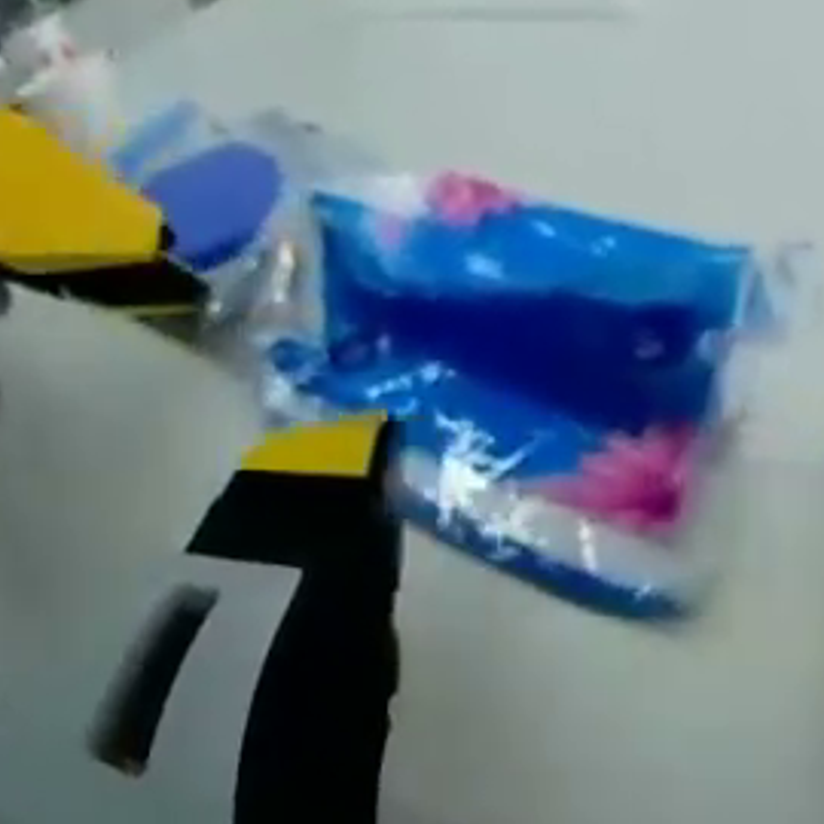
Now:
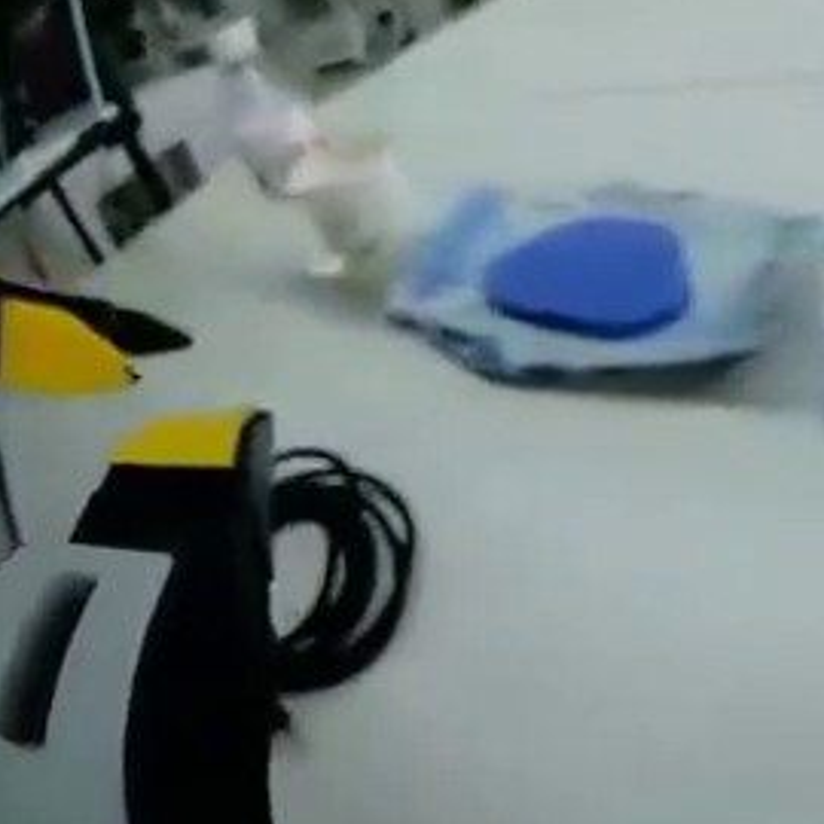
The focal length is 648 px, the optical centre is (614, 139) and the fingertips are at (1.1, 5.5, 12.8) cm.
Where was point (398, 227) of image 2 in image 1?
[93, 136]
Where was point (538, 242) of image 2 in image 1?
[190, 161]
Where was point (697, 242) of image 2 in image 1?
[296, 180]
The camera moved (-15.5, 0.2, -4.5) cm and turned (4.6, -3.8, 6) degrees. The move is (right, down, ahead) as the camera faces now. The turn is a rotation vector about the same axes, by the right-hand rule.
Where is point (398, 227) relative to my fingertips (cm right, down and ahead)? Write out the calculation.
Same point in image 1: (93, 136)
Lens distortion: too large to triangulate
Estimated depth ≈ 35.0 cm
Right of the camera ≈ -12.2 cm
Down from the camera ≈ 5.0 cm
Offset = (right, down, depth) − fingertips = (-12.2, 5.0, 35.0) − (1.1, 5.5, 12.8) = (-13.3, -0.5, 22.2) cm
Between the fingers? no
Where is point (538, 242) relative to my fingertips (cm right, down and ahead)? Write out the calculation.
Same point in image 1: (190, 161)
Lens distortion: too large to triangulate
Estimated depth ≈ 33.9 cm
Right of the camera = (x − centre x) × depth / focal length = (538 − 614) × 33.9 / 648 = -4.0 cm
Down from the camera = (y − centre y) × depth / focal length = (242 − 139) × 33.9 / 648 = 5.4 cm
Offset = (right, down, depth) − fingertips = (-4.0, 5.4, 33.9) − (1.1, 5.5, 12.8) = (-5.1, -0.1, 21.1) cm
Between the fingers? no
